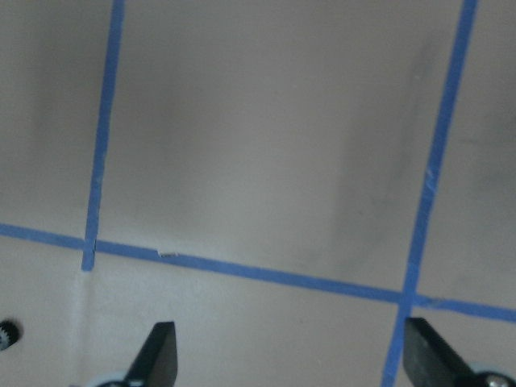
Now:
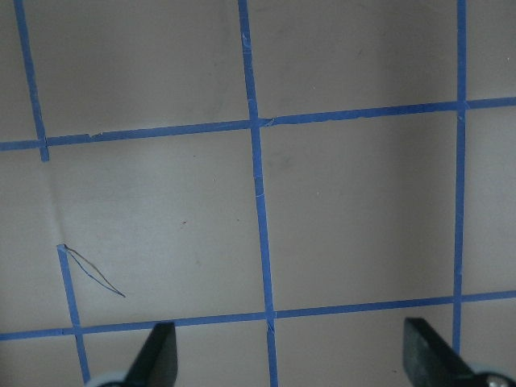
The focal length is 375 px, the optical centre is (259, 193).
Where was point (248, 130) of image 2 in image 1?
[394, 305]
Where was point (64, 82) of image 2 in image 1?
[143, 171]
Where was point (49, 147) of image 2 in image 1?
[97, 254]
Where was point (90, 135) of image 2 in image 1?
[160, 253]
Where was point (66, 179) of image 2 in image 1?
[109, 302]
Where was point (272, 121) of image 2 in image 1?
[435, 302]
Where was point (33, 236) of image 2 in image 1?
[42, 364]
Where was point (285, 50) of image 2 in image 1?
[487, 207]
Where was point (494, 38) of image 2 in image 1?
out of view
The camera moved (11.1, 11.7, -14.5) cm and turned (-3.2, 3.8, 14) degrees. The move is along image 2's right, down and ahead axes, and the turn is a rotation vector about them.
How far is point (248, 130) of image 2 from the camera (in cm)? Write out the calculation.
Same point in image 1: (394, 305)
Lens distortion: small
With the camera's turn undone = (394, 305) rotated by (3.2, -3.8, -14) degrees = (385, 249)
Disparity in x = 385 - 248 = 137 px
Pixels from centre = 385 - 259 = 126 px
Depth = (focal length × move right - pixels from centre × move ahead) / disparity = (375 × 11.1 - 126 × (-14.5)) / 137 = (4162.5 - (-1827)) / 137 = 5989.5 / 137 = 43.7 cm
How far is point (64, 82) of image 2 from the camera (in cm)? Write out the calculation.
Same point in image 1: (143, 171)
Lens distortion: small
With the camera's turn undone = (143, 171) rotated by (3.2, -3.8, -14) degrees = (110, 182)
Disparity in y = 182 - 82 = 100 px
Pixels from centre = 182 - 193 = -11 px
Depth = (focal length × move down - pixels from centre × move ahead) / disparity = (375 × 11.7 - (-11) × (-14.5)) / 100 = (4387.5 - 159.5) / 100 = 4228 / 100 = 42.3 cm
